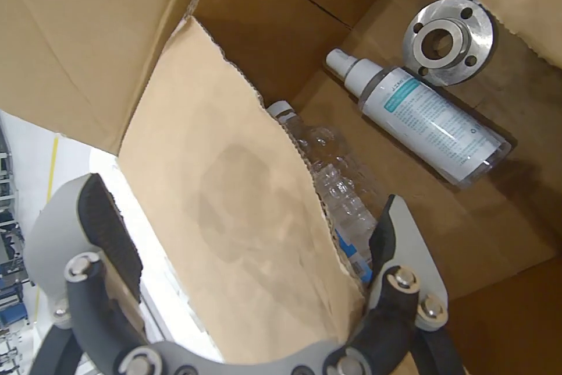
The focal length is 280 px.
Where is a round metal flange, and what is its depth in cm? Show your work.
Pixel: (447, 39)
Endpoints: (414, 16), (484, 66)
Size in the image = √((484 - 414)² + (66 - 16)²) = 86 px
Real size ≈ 5.9 cm
Depth = focal length · real size / size in the image = 280 · 5.9 / 86 = 19.2 cm
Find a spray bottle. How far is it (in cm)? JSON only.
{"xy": [427, 123], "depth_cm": 17.8}
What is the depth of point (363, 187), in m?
0.24
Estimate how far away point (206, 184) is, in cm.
14.2
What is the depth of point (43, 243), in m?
0.09
